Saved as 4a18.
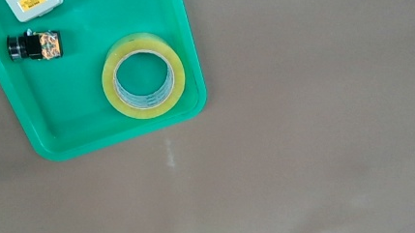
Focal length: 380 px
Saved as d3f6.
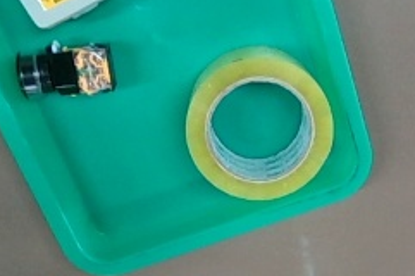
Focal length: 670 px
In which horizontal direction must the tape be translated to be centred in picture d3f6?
left

